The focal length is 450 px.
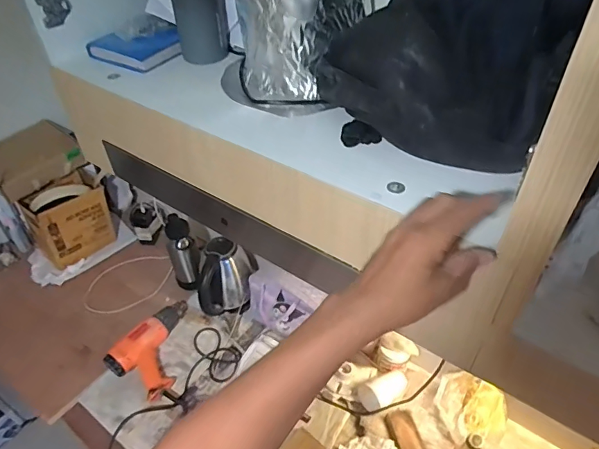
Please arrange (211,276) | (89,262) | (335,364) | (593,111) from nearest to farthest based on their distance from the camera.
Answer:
1. (593,111)
2. (335,364)
3. (211,276)
4. (89,262)

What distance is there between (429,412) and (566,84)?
95.0 cm

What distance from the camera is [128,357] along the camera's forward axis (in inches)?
45.02

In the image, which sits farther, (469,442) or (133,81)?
(469,442)

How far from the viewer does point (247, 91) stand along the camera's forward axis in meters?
0.65

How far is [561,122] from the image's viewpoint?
1.024 feet

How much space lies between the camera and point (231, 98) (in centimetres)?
64.6

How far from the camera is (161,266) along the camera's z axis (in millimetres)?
1399

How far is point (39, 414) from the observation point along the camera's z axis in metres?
1.80

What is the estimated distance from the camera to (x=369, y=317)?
0.36 meters

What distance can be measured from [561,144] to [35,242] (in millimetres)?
1423

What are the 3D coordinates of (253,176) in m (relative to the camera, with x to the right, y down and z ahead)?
(-0.061, -0.063, 0.586)

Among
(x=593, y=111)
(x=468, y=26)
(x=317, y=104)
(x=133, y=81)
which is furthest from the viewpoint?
(x=133, y=81)

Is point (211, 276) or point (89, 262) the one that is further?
point (89, 262)

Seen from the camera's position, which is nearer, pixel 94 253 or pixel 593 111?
pixel 593 111

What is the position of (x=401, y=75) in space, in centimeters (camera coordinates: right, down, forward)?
(11.3, -16.6, 49.6)

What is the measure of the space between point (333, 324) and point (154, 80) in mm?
520

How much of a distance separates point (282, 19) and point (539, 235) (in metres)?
0.40

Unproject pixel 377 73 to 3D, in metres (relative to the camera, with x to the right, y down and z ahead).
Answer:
(0.091, -0.176, 0.518)

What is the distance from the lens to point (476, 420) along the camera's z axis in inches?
39.01

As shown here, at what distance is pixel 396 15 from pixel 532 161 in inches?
10.34

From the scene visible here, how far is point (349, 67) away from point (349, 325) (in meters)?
0.33

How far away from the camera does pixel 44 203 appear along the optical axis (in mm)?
1230
